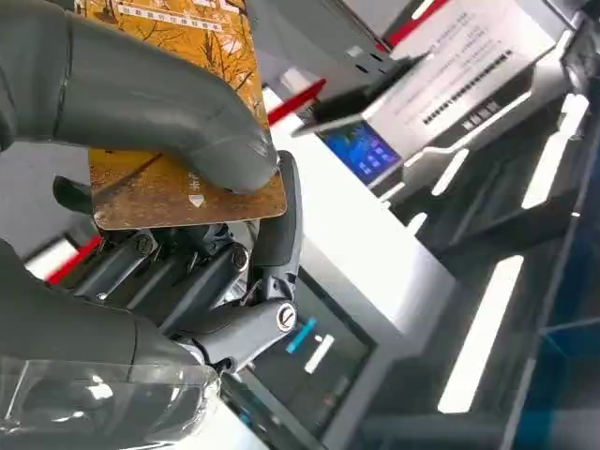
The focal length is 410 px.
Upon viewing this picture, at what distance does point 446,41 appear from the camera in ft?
28.612

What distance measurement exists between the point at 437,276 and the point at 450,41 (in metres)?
6.333

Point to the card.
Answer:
[145, 192]

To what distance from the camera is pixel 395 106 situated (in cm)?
975.9

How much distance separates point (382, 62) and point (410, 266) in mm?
3149

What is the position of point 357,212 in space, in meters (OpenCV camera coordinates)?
(0.580, -0.130, 4.251)

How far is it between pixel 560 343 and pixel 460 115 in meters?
7.821

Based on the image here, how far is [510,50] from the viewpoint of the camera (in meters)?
8.358

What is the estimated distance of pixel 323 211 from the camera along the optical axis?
4064 millimetres

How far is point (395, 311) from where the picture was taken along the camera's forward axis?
3.971 m

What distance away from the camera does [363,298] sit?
12.953 ft

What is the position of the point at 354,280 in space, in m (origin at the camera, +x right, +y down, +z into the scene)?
(0.509, 0.531, 3.912)

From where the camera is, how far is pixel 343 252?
3975 millimetres

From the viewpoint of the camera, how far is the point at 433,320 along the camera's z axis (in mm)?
4139
